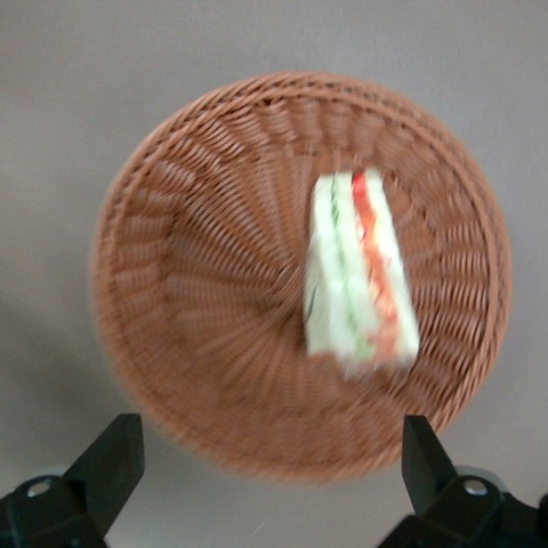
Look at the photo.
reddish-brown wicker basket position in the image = (191, 287)
